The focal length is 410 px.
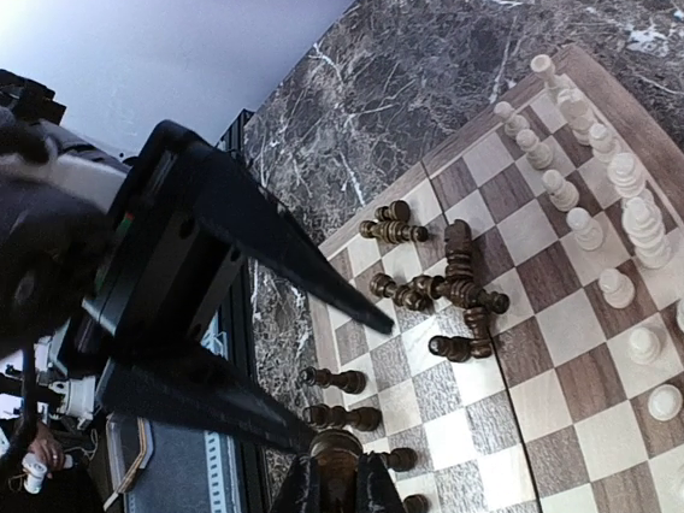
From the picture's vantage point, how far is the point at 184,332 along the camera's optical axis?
16.1 cm

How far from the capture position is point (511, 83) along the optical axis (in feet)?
0.933

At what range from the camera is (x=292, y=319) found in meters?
0.402

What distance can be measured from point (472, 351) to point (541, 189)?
0.330ft

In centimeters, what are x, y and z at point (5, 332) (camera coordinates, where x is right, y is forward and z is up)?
(-6.6, 6.1, -1.5)

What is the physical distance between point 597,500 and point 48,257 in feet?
0.732

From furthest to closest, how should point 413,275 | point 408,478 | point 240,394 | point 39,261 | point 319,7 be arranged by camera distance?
point 319,7, point 413,275, point 408,478, point 240,394, point 39,261

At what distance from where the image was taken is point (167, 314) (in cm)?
15.1

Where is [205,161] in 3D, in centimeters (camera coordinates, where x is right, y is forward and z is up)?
(-4.2, 11.9, 2.9)

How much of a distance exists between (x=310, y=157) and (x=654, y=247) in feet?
1.265

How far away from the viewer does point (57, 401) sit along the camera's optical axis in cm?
89.0

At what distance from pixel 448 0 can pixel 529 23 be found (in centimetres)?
12.2

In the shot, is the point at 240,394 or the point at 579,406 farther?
the point at 579,406

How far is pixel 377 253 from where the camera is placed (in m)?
0.306

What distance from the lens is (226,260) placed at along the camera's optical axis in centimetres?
16.6

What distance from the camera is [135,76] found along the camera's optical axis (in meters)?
0.608

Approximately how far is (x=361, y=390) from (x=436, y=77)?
279mm

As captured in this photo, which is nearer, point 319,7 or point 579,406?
point 579,406

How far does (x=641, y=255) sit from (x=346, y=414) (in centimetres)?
18.8

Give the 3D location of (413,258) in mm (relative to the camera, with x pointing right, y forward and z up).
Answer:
(49, 278, -1)

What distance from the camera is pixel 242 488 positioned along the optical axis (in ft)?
1.251

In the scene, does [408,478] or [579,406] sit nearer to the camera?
[579,406]

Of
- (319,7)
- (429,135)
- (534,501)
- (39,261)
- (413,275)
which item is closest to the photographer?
(39,261)
